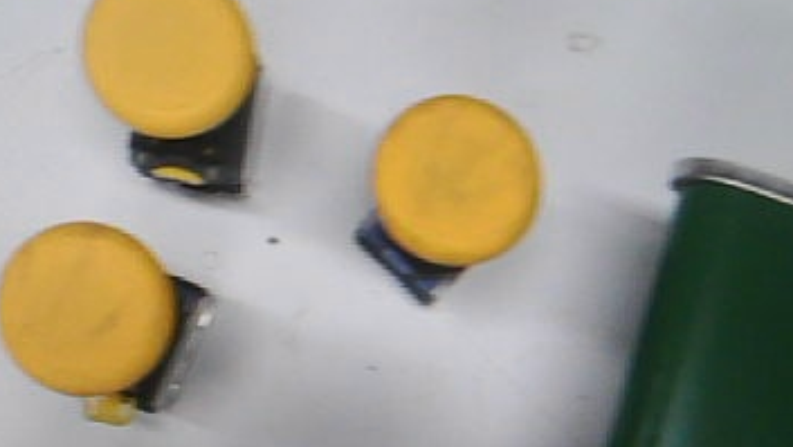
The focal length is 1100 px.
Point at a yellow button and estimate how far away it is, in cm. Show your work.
Location: (169, 48)
Endpoints: (95, 87), (243, 13)
Apparent size = sqrt((243 - 95)^2 + (87 - 13)^2) = 165 px
Real size ≈ 3.7 cm
Distance from the camera = focal length * real size / apparent size = 1100 * 3.7 / 165 = 24.7 cm
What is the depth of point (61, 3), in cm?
31.9
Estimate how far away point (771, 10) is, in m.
0.326
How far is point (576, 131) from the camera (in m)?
0.321
